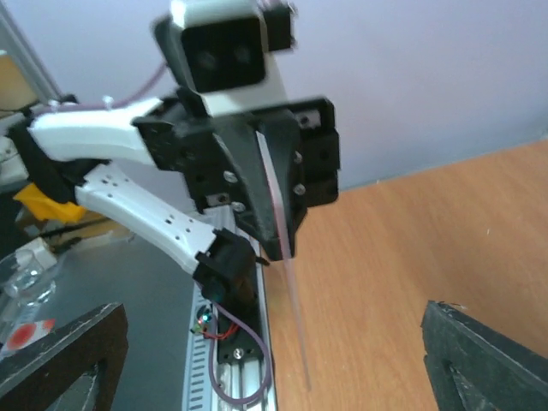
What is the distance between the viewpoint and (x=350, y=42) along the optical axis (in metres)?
0.62

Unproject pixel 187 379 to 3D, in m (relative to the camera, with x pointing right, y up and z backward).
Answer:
(-0.123, -0.261, -0.493)

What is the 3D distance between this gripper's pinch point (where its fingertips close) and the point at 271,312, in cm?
47.7

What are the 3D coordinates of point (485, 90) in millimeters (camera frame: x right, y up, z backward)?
(453, 239, -707)

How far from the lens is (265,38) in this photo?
16.6 cm

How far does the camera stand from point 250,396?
1.470 ft

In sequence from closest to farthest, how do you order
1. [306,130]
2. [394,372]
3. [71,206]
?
1. [306,130]
2. [394,372]
3. [71,206]

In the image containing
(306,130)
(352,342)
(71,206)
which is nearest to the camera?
(306,130)

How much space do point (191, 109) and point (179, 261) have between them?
0.842ft

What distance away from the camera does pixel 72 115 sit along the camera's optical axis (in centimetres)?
39.1

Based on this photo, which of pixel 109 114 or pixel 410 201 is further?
pixel 410 201

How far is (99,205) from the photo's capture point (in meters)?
0.46

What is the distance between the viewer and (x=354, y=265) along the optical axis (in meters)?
0.58

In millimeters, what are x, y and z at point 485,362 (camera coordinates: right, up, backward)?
(42, -31, -66)

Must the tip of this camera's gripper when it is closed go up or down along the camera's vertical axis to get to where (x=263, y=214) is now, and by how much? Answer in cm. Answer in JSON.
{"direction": "up", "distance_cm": 2.9}

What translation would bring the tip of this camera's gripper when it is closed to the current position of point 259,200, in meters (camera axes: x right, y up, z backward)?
(-0.006, 0.035, -0.061)

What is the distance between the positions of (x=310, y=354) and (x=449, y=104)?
59.0 centimetres

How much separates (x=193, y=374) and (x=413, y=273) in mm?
375

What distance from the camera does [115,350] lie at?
0.09 meters

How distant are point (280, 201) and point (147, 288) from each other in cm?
58.5

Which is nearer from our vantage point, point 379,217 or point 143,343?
point 143,343

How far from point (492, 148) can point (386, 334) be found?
1.913ft

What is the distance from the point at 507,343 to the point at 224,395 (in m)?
0.46

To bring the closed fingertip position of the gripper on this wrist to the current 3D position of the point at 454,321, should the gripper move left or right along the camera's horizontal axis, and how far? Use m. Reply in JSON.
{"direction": "right", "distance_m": 0.042}

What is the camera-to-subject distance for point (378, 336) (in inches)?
18.76

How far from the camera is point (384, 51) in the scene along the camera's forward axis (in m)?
0.64

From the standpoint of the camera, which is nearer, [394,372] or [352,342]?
[394,372]
